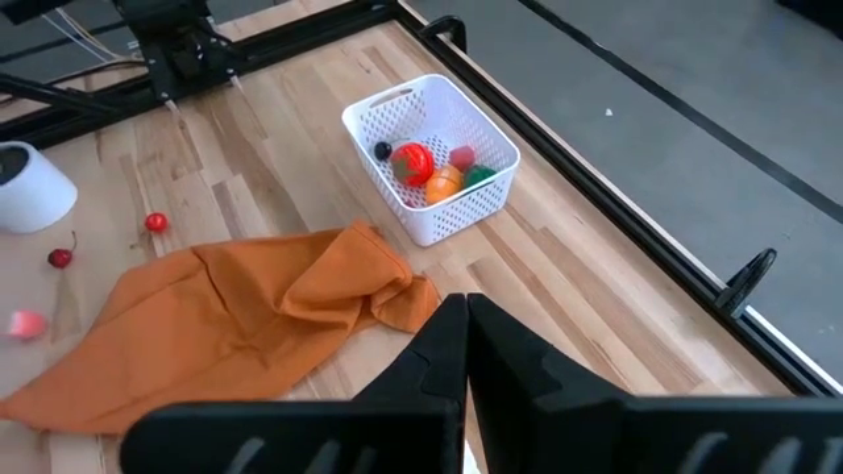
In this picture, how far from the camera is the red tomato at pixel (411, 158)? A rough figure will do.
Around 52 cm.
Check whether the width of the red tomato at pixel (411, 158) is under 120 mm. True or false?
True.
